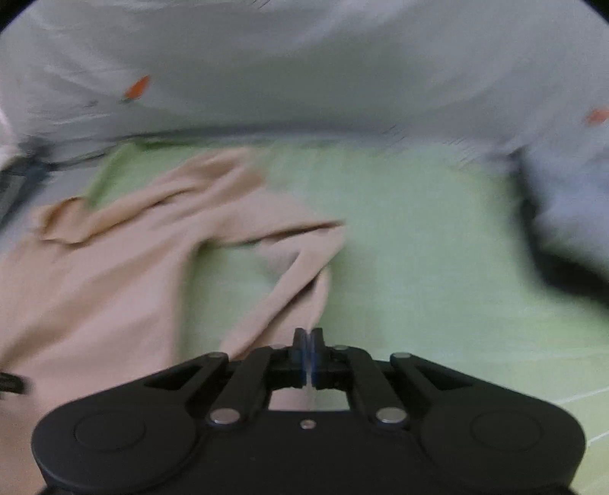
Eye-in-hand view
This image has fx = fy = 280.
<question>Given the spot at pixel (228, 294) and the spot at pixel (342, 182), return the one farther from the camera.
[A] the spot at pixel (342, 182)
[B] the spot at pixel (228, 294)</question>
<answer>[A] the spot at pixel (342, 182)</answer>
<question>Given the spot at pixel (511, 129) and the green grid mat at pixel (438, 267), return the one farther from the camera.
[A] the green grid mat at pixel (438, 267)
[B] the spot at pixel (511, 129)</question>
<answer>[B] the spot at pixel (511, 129)</answer>
<question>Given the spot at pixel (228, 234) and the spot at pixel (160, 186), return the one farther from the camera.
[A] the spot at pixel (228, 234)
[B] the spot at pixel (160, 186)</question>
<answer>[B] the spot at pixel (160, 186)</answer>
<question>Given the spot at pixel (507, 175) and the spot at pixel (242, 274), return the one farther from the camera.
[A] the spot at pixel (242, 274)
[B] the spot at pixel (507, 175)</question>
<answer>[B] the spot at pixel (507, 175)</answer>
<question>Find the distance between the spot at pixel (342, 182) and the green grid mat at pixel (438, 267).
[A] 16.7cm
[B] 24.3cm</question>
<answer>[A] 16.7cm</answer>
